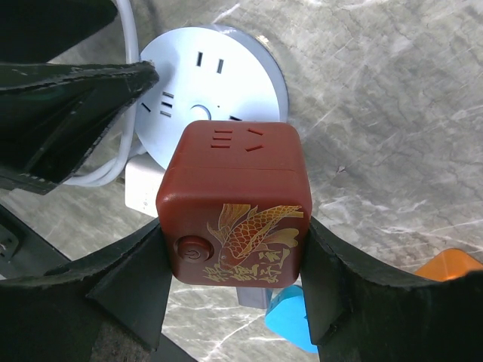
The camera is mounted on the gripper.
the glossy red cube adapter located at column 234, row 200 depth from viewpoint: 10.2 cm
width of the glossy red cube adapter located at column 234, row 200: 5.4 cm
